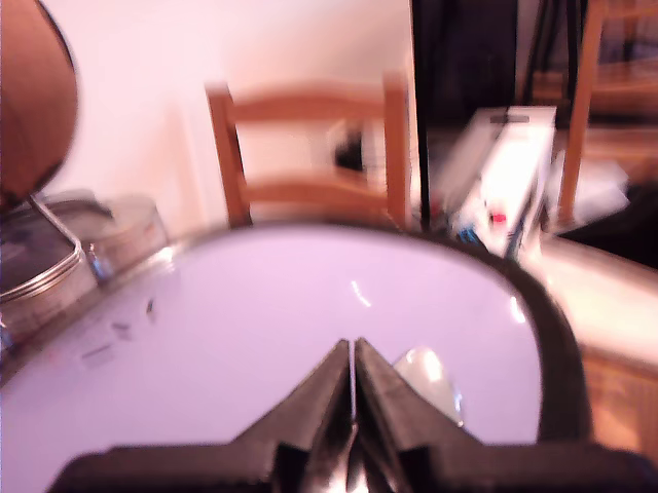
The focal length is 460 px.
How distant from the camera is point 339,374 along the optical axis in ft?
0.35

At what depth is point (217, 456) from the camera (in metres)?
0.06

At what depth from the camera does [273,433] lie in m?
0.08

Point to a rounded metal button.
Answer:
[426,375]

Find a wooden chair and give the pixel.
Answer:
(307,154)

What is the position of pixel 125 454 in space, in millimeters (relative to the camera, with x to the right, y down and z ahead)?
(-26, 26, 58)

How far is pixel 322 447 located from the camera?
84 millimetres

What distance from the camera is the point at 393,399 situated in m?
0.09

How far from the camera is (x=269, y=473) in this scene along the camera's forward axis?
5.4 centimetres

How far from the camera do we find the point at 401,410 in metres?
0.09

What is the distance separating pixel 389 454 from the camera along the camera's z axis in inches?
3.21

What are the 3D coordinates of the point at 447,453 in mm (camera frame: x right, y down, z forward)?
(14, 25, 55)
